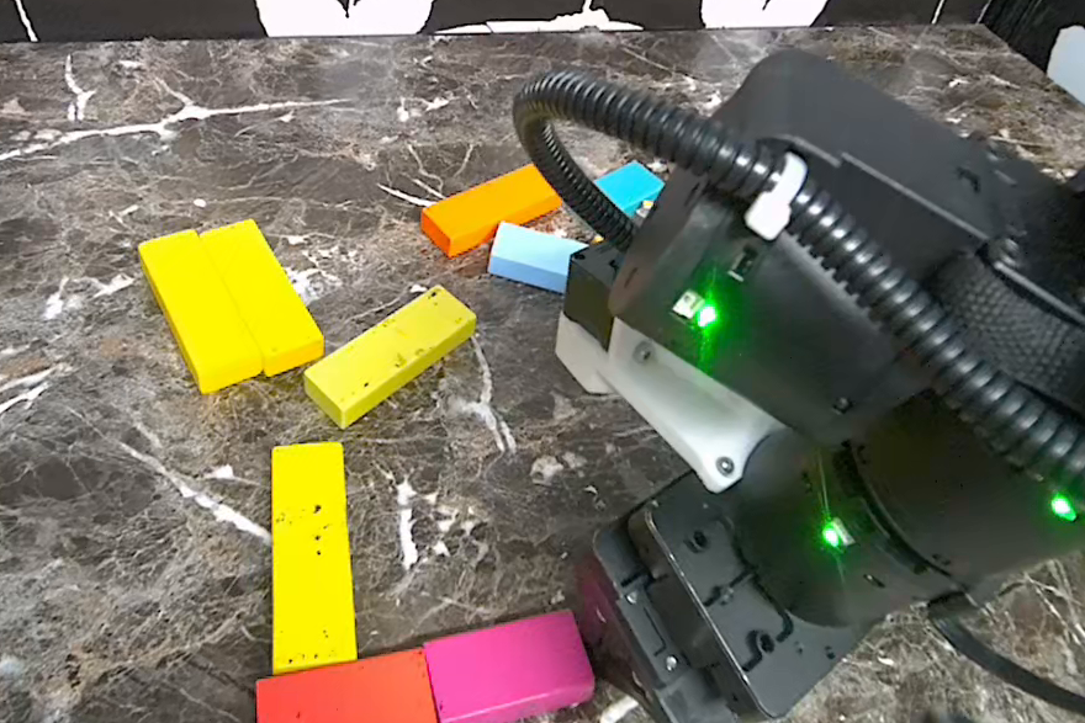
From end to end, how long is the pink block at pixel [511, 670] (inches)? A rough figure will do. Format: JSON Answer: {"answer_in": 2}
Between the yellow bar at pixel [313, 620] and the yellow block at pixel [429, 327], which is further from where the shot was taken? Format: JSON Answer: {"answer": "yellow block"}
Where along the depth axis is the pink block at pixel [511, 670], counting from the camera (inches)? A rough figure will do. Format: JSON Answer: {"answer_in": 12}
